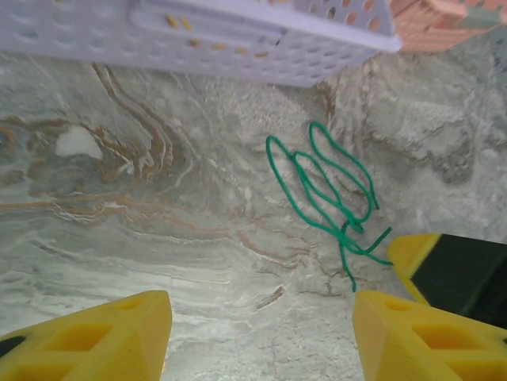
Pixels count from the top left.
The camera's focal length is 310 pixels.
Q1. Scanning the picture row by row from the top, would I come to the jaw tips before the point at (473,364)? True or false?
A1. true

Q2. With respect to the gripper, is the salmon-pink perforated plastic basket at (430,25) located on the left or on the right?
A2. right

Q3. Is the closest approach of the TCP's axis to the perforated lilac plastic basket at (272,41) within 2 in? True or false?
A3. false

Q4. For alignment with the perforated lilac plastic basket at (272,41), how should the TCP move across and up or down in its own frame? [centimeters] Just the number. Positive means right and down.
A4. 0.5, -7.2

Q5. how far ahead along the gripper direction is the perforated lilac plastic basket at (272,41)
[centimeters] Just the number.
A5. 12.1

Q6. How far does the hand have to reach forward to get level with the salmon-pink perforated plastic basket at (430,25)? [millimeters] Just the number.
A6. 256

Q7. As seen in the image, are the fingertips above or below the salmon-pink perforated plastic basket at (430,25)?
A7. below

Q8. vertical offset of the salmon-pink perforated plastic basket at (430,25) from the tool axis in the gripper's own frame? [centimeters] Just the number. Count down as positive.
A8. -8.7

